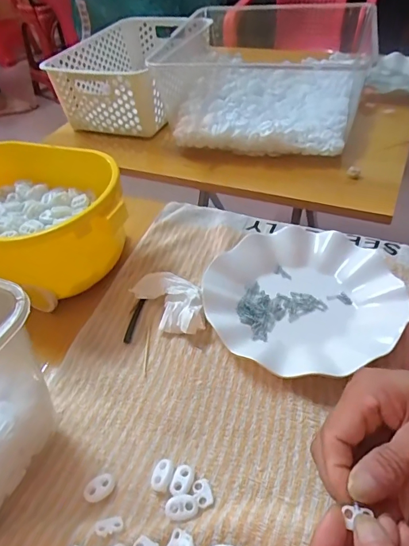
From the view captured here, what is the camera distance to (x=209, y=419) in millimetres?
336

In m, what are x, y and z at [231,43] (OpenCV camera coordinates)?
(0.084, -0.719, 1.300)

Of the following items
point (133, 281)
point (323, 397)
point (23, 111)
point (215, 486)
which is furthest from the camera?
point (23, 111)

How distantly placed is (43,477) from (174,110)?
1.732ft

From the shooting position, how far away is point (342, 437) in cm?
25.8

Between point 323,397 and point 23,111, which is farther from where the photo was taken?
point 23,111

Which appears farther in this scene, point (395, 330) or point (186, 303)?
point (186, 303)

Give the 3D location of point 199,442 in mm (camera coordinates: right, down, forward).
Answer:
(-4, 132, 324)

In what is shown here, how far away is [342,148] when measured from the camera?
0.592m

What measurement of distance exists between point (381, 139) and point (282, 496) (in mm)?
555

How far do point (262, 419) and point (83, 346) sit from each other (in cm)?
17.9

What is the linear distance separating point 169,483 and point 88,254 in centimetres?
21.9

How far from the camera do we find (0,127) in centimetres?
212.9

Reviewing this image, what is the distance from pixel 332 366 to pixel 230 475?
0.386 feet

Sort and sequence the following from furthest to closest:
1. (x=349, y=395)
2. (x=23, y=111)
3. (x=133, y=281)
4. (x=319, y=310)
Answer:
1. (x=23, y=111)
2. (x=133, y=281)
3. (x=319, y=310)
4. (x=349, y=395)

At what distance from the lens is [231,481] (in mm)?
301

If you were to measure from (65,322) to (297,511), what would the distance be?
0.942ft

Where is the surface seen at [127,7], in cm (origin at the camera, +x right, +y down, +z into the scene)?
(-22.7, -78.3, 122.7)

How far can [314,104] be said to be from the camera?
2.090 ft

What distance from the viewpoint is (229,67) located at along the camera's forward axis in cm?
71.6

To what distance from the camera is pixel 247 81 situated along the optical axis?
713 mm

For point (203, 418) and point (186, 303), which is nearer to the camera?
point (203, 418)

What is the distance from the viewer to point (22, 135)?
222.0 cm
